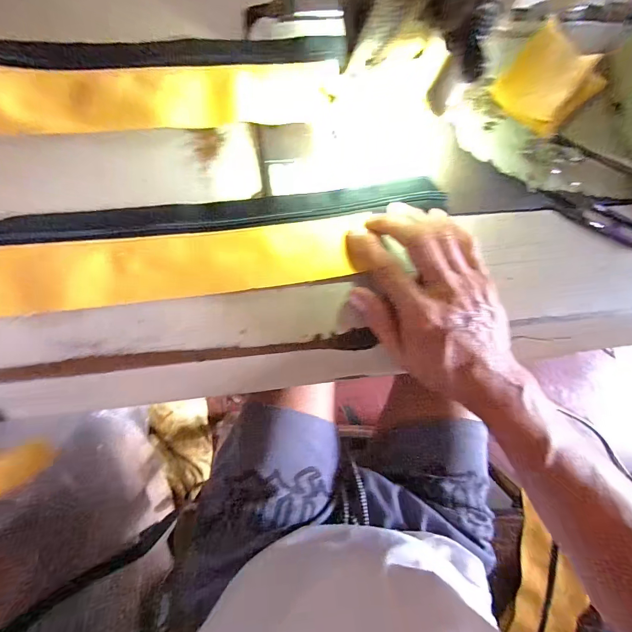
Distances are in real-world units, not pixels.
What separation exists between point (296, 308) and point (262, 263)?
0.139 feet

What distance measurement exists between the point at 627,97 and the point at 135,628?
935mm

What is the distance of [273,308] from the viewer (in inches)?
10.33

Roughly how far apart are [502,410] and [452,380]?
45mm

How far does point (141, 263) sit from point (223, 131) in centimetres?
11.8

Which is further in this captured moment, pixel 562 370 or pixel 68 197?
pixel 562 370

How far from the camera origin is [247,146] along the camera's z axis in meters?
0.273

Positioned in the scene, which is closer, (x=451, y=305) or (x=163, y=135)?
(x=451, y=305)

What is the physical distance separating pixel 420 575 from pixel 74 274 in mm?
365

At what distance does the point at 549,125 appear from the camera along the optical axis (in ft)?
0.982

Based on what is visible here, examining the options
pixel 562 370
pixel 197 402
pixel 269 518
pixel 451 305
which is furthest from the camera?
pixel 562 370

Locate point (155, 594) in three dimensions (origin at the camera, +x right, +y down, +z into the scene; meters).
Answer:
(-0.274, 0.473, 0.598)

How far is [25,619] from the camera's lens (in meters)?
0.502

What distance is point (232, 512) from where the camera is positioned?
0.394 meters

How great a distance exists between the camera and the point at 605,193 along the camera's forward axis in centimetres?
31.6

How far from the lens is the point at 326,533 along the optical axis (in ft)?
1.189

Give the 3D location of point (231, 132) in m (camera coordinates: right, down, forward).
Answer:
(-0.065, -0.141, 0.270)

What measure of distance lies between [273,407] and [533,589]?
0.521 metres

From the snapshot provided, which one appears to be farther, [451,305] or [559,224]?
[559,224]

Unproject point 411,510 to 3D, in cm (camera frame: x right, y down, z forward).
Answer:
(10.9, 22.2, 40.2)

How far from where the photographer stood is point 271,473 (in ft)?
1.273

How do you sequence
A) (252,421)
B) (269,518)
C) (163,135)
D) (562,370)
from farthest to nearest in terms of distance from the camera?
1. (562,370)
2. (252,421)
3. (269,518)
4. (163,135)

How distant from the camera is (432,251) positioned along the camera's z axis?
0.240m
